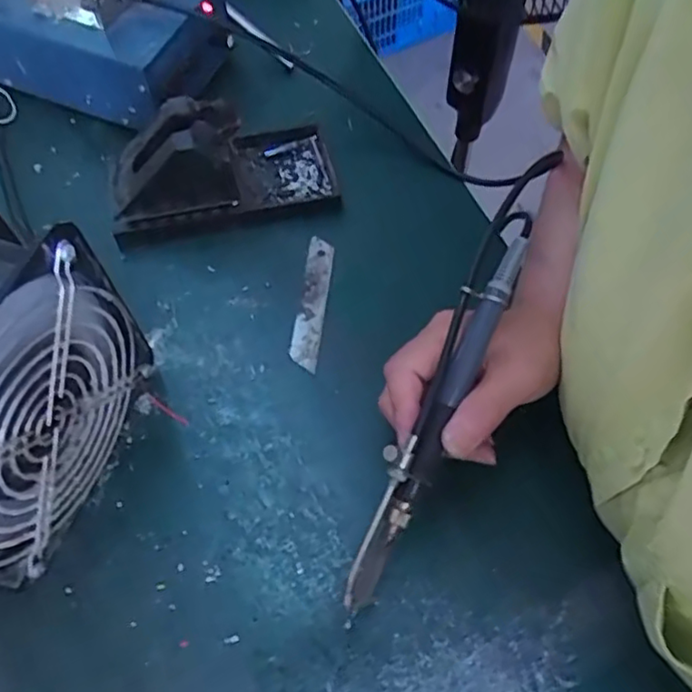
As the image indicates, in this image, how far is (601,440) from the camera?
306 millimetres

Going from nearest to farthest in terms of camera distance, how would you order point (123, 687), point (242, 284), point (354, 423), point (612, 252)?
point (612, 252) → point (123, 687) → point (354, 423) → point (242, 284)

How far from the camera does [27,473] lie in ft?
0.987

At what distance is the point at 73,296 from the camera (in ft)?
0.939

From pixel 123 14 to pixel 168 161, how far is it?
0.437ft

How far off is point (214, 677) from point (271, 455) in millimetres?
118

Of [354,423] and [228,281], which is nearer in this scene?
[354,423]

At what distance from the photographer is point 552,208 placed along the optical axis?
0.420m

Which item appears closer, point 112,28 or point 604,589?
point 604,589

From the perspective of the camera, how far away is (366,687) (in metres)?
0.320

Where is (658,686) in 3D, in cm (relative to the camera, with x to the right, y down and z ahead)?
(15.8, 17.1, 32.1)

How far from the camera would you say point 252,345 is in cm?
41.1

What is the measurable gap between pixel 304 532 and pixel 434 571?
0.243 feet

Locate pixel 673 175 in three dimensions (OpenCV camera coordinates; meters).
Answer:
(0.126, -0.066, 0.246)

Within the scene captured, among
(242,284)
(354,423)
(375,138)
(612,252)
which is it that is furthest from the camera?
(375,138)

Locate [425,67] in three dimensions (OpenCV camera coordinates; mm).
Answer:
(200, -699, 1604)

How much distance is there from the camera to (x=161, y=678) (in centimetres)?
32.1

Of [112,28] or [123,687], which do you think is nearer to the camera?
[123,687]

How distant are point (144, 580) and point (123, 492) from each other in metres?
0.052

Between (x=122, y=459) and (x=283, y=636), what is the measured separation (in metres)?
0.137

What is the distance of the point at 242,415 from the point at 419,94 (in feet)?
4.589

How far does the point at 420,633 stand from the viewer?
331 mm

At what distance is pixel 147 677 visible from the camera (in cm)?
32.2
